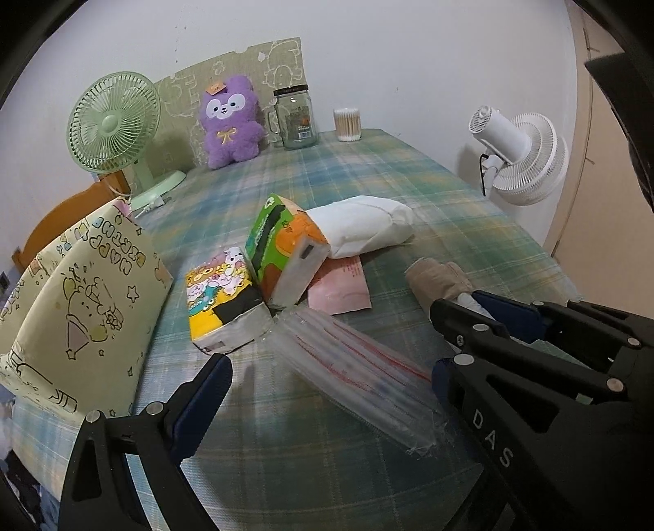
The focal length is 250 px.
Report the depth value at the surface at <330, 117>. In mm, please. Roughly 523 mm
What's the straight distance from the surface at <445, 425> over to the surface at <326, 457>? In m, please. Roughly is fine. Roughly 0.06 m
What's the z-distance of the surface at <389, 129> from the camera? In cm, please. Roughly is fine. Roughly 56 cm
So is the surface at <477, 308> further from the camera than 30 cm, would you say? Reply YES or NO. NO
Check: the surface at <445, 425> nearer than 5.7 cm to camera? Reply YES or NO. NO
